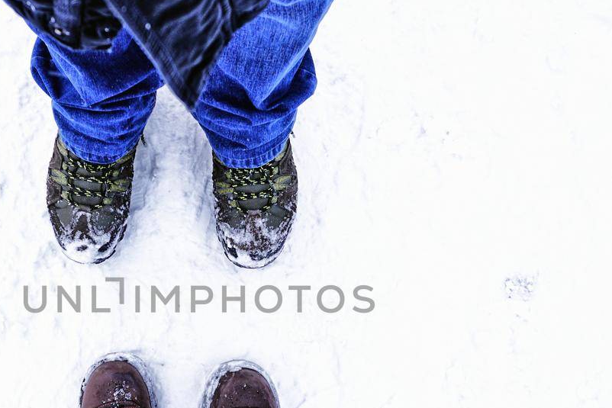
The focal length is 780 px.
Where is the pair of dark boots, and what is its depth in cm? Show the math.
Pixel: (111, 199)
Endpoints: (47, 204), (297, 208)
Span in the image = √((297 - 47)² + (208 - 204)²) = 250 px
True span ≈ 33.9 cm
Distance from the camera = focal length · true span / span in the image = 780 · 33.9 / 250 = 105.8 cm
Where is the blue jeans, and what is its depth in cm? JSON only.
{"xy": [230, 86], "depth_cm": 84.5}
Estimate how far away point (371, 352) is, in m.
1.111
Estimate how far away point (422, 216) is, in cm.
113.7
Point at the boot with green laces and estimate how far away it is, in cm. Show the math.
Pixel: (255, 208)
Endpoints: (240, 266), (287, 142)
Span in the image = √((287 - 240)² + (266 - 142)²) = 133 px
True span ≈ 17.9 cm
Distance from the camera = focal length · true span / span in the image = 780 · 17.9 / 133 = 105.0 cm
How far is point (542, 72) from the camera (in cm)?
117.3
